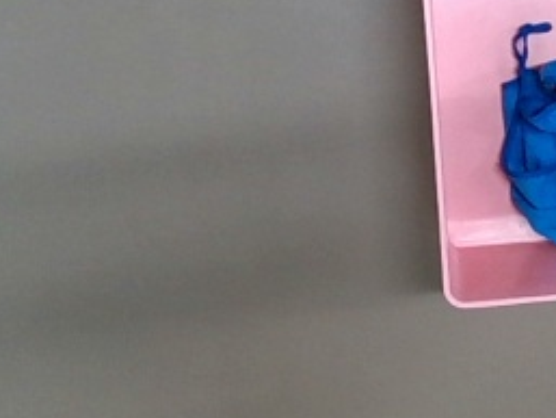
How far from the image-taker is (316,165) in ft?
2.089

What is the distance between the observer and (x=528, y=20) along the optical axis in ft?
1.935

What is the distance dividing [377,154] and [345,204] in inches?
1.82

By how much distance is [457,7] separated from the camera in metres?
0.595

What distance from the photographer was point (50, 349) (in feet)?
2.308

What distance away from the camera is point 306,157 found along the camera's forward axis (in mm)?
636

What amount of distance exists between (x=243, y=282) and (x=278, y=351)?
0.063 meters

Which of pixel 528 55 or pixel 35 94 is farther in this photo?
pixel 35 94

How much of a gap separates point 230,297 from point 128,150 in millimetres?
138

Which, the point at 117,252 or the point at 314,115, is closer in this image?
the point at 314,115

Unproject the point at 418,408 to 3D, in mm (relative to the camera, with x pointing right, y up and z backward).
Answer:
(115, -161, -678)

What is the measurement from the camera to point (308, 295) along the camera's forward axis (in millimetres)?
665

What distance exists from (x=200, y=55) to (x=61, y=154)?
0.434ft

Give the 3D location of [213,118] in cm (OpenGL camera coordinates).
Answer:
(-4.7, 6.9, -63.7)

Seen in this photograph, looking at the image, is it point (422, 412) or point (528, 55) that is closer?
point (528, 55)

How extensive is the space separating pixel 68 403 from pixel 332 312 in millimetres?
229

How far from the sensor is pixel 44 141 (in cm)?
65.9

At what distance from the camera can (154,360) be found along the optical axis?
2.281 feet

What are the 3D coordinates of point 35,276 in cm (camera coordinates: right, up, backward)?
(-18.7, -5.1, -68.8)

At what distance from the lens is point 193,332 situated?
2.247 feet

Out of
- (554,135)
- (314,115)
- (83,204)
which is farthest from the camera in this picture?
(83,204)

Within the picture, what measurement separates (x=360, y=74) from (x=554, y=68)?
14.2 cm

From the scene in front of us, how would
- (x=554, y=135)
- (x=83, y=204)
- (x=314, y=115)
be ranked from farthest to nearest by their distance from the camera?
(x=83, y=204) > (x=314, y=115) > (x=554, y=135)
